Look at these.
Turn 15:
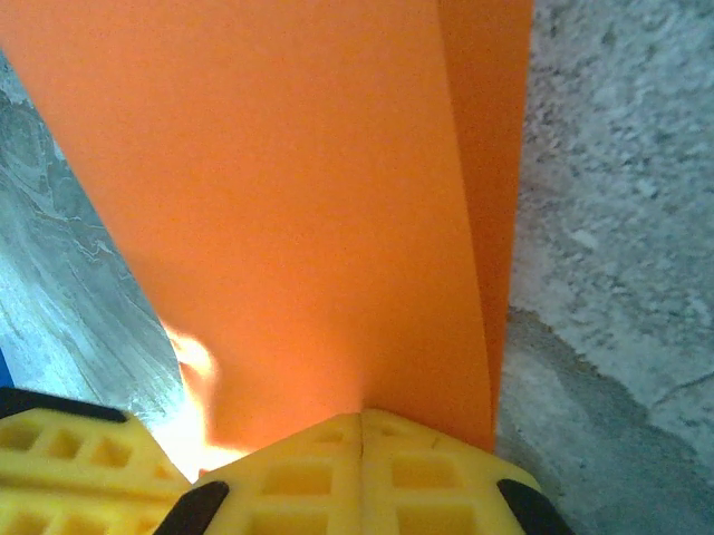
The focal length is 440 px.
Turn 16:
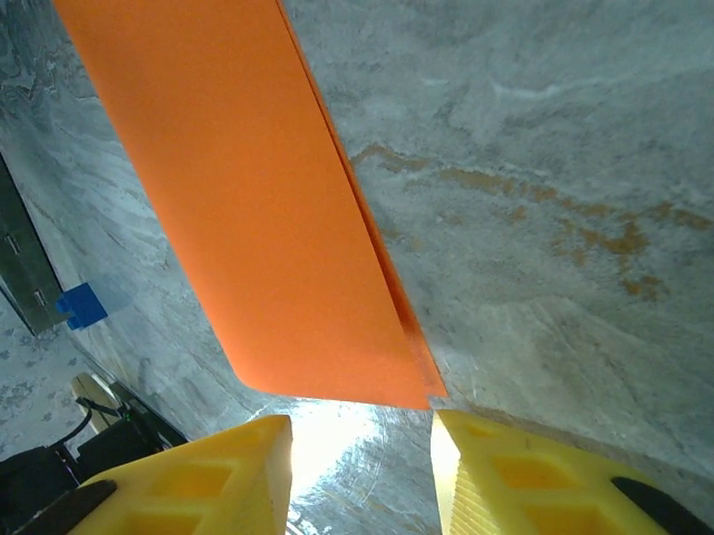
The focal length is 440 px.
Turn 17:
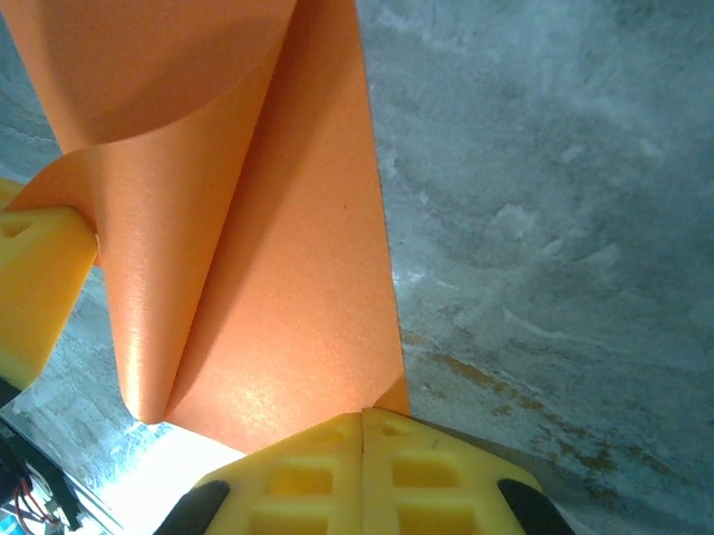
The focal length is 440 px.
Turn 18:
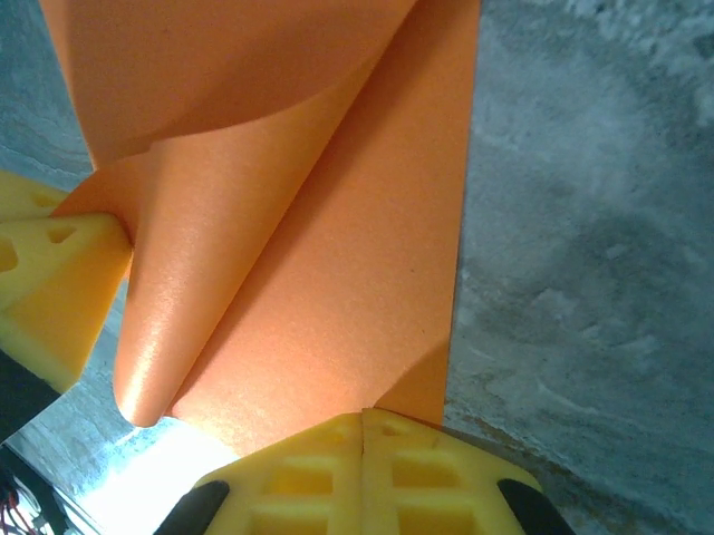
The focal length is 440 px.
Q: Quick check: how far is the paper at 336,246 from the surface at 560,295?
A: Around 3.8 centimeters
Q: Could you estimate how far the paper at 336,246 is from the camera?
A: Around 7.9 centimeters
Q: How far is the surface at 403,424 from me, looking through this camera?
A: Around 8.2 centimeters
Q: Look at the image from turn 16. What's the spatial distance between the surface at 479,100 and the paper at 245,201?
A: Around 7.2 centimeters
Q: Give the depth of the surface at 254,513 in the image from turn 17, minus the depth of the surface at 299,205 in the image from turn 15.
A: -2.5 centimeters
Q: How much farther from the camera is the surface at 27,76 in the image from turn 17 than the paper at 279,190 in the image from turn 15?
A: 3.2 centimeters
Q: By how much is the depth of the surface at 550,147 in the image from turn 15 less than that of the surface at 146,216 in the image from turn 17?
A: 2.4 centimeters
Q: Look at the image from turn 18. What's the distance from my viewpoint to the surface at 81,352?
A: Around 9.9 centimeters
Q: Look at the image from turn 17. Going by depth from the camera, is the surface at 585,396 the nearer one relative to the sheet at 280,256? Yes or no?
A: Yes
